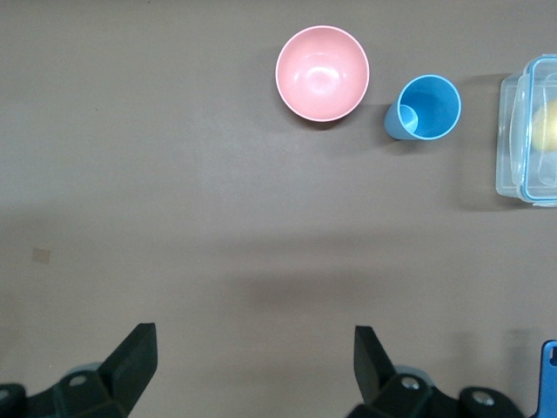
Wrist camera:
The camera is separated from the spot at pixel (x=238, y=154) by 54.9 cm.
For the spot at pixel (x=82, y=401) versus the spot at pixel (x=201, y=46), closer to the camera is the spot at pixel (x=82, y=401).
From the viewpoint of this photo, the spot at pixel (x=452, y=254) is 55.9 cm away.
